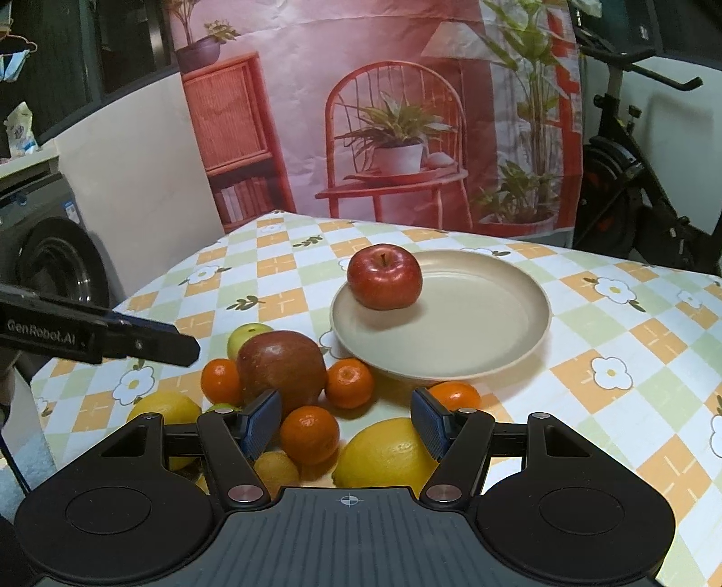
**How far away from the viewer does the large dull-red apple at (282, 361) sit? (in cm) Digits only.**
21

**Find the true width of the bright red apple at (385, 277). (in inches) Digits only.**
3

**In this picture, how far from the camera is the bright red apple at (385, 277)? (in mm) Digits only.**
294

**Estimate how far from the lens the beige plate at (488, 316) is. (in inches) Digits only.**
12

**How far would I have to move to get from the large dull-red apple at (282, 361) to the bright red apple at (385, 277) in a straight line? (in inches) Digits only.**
5

